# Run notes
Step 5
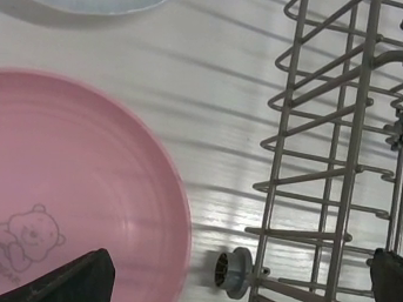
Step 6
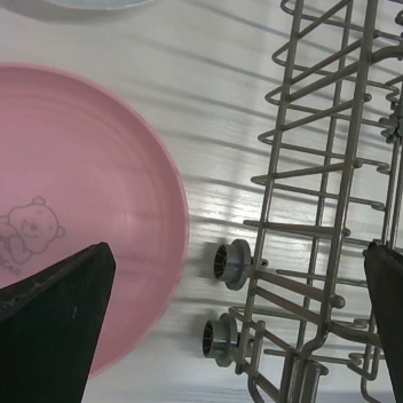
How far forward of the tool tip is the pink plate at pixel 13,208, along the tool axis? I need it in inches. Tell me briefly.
Roughly 3.7 inches.
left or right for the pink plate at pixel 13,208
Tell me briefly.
Left, no doubt.
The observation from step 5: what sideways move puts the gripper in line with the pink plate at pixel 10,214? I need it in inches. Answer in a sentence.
That's 5.8 inches left.
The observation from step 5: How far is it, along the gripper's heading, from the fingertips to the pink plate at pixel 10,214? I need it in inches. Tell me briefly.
3.8 inches more.
